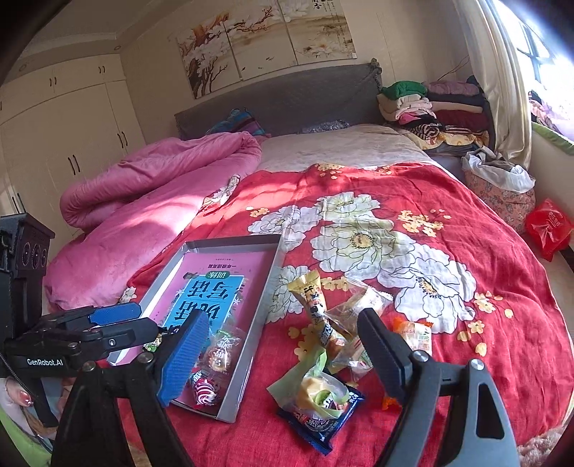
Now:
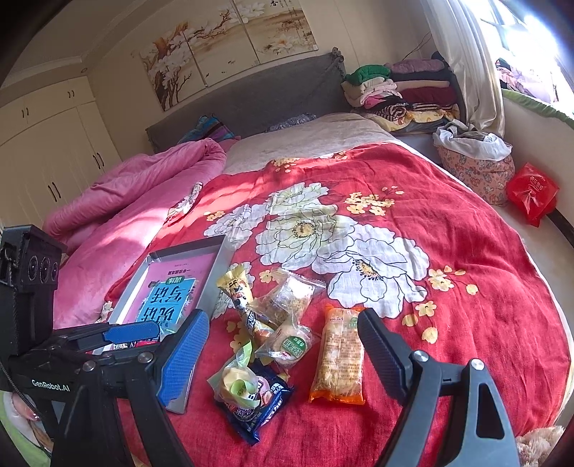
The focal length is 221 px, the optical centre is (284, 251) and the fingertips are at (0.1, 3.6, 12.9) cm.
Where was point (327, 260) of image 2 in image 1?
[392, 274]
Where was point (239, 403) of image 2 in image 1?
[316, 414]
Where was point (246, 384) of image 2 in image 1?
[331, 394]
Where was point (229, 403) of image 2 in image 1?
[300, 413]
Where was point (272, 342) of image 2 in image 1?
[351, 351]
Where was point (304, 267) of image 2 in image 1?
[369, 279]
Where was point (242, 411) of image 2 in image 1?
[316, 421]
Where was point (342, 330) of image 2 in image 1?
[414, 342]
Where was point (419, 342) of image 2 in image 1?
[473, 355]
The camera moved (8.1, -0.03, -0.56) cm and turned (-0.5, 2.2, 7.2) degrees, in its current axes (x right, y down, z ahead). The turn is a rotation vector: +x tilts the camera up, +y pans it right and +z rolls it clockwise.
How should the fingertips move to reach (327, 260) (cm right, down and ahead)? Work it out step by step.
Same point in image 1: (392, 274)
Lens distortion: too large to triangulate
Depth by eye: about 27.7 cm
Right of the camera = (x - centre x) * depth / focal length = (327 - 284) * 27.7 / 221 = 5.4 cm
Down from the camera = (y - centre y) * depth / focal length = (260 - 251) * 27.7 / 221 = 1.1 cm
From the fingertips = (right, down, depth) - fingertips = (5.4, 1.1, 27.7) - (0.1, 3.6, 12.9) = (5.3, -2.5, 14.8) cm
Between the fingers? no
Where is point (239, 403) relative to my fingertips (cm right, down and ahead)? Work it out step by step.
Same point in image 1: (316, 414)
Lens distortion: too large to triangulate
Depth by eye: about 15.4 cm
Right of the camera: about -3.9 cm
Down from the camera: about 13.1 cm
From the fingertips = (right, down, depth) - fingertips = (-3.9, 13.1, 15.4) - (0.1, 3.6, 12.9) = (-4.0, 9.5, 2.5) cm
Between the fingers? no
